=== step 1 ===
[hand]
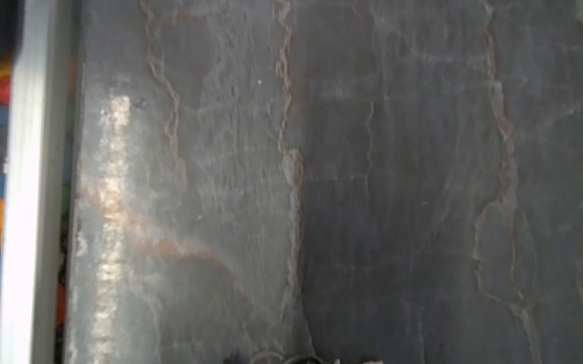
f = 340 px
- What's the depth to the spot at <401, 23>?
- Roughly 111 millimeters from the viewpoint.
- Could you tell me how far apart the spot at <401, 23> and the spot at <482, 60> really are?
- It comes to 29 millimeters.
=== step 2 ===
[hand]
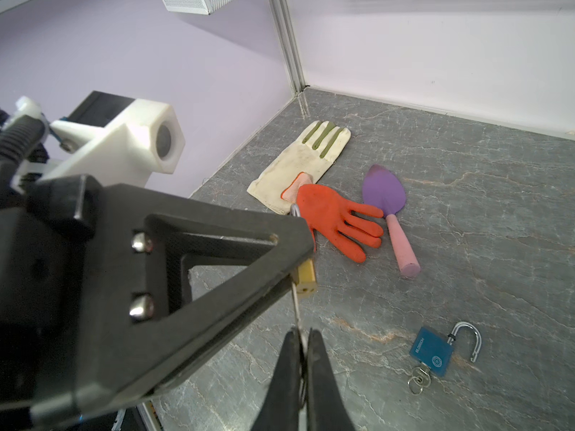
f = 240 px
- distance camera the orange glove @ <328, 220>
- Around 413 millimeters.
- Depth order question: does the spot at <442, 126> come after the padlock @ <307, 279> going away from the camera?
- Yes
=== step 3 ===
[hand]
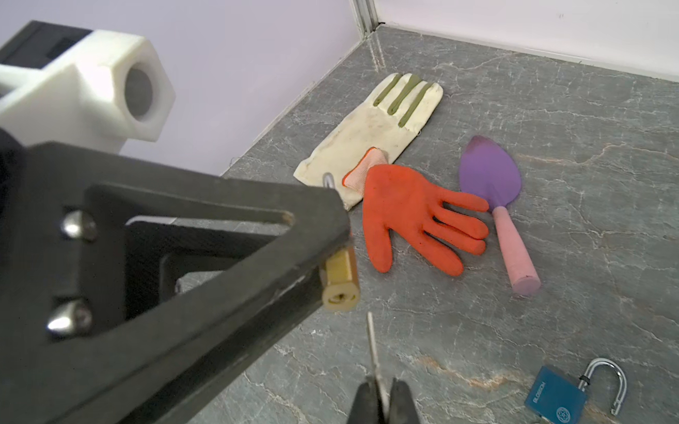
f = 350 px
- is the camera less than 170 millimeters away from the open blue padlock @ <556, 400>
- No
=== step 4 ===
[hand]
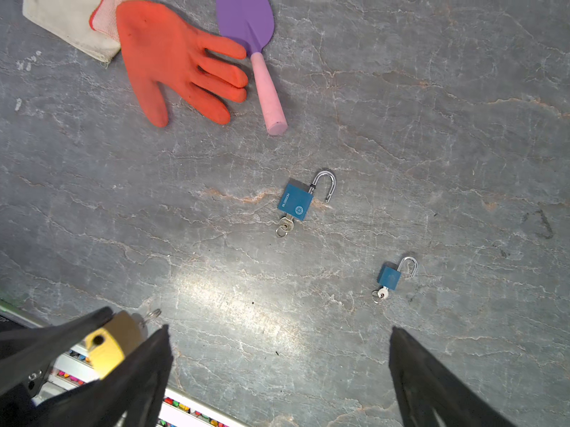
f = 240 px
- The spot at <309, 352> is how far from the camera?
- It's 334 millimeters away.
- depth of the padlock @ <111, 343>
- Looks like 101 millimeters.
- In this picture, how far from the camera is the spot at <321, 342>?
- 334 millimeters.
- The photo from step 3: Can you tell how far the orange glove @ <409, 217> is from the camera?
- 407 millimeters from the camera.
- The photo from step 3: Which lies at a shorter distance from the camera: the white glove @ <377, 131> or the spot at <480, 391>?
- The closer one is the spot at <480, 391>.
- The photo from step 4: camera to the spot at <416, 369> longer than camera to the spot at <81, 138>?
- No
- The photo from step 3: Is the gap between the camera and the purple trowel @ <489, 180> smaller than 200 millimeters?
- No
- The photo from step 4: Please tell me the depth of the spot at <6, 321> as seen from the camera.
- Maybe 311 millimeters.
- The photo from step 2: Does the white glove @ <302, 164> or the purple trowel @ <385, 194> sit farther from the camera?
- My answer is the white glove.
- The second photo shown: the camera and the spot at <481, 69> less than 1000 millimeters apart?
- Yes
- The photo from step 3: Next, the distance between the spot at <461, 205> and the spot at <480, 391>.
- Straight line: 184 millimeters.
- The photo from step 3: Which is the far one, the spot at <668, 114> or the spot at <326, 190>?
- The spot at <668, 114> is more distant.
